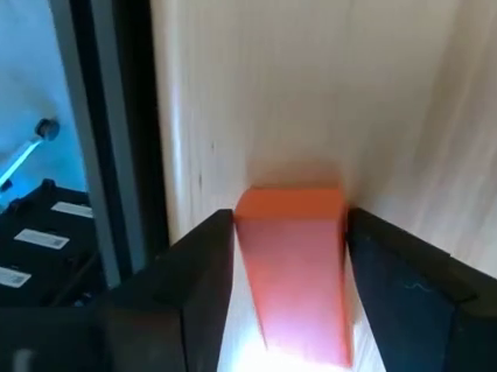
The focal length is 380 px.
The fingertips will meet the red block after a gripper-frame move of 0.3 centimetres left, 0.7 centimetres down and 0.5 centimetres back.
